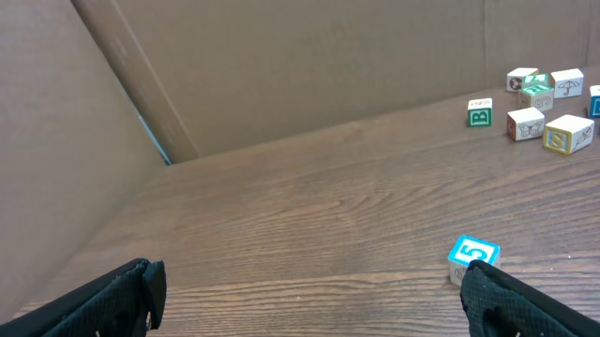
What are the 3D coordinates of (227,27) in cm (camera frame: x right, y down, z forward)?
(-14.5, -27.9, 59.4)

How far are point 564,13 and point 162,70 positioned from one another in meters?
0.755

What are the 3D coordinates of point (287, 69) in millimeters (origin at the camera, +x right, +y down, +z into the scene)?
(-28, -200, 611)

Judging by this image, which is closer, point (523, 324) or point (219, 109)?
point (523, 324)

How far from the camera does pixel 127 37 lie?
66.1 centimetres

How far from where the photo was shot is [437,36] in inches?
20.34

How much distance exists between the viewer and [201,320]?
311 millimetres

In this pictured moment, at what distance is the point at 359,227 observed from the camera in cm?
35.3

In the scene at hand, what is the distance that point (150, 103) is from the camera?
2.474 ft

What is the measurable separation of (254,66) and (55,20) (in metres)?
0.399

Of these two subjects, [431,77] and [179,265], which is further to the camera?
[431,77]

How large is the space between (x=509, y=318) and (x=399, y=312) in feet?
0.657

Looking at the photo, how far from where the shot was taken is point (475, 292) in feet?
0.281

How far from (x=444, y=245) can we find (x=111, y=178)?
66.1cm

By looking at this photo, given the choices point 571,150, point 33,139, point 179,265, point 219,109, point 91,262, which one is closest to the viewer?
point 571,150

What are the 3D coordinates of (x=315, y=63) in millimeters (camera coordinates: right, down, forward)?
(28, -206, 589)

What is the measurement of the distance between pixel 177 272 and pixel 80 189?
34.3 centimetres

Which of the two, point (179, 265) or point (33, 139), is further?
point (33, 139)

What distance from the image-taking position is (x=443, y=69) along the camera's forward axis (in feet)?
1.782

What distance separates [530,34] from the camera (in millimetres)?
487

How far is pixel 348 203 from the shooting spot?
39.5cm

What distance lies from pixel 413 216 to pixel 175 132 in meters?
0.651

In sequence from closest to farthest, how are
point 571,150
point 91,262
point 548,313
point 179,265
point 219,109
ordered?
point 548,313 → point 571,150 → point 179,265 → point 91,262 → point 219,109
